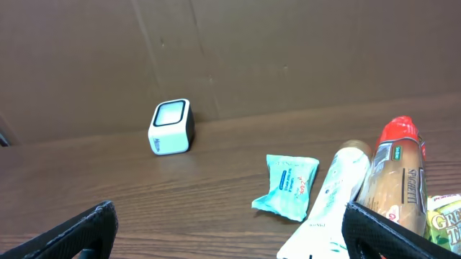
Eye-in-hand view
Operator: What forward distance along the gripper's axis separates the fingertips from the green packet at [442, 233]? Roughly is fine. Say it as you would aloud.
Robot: three inches
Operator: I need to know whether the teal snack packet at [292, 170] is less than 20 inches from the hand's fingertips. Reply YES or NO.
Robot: YES
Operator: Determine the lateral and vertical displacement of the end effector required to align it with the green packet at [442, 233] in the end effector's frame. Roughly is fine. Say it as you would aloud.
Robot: right by eight inches, down by four inches
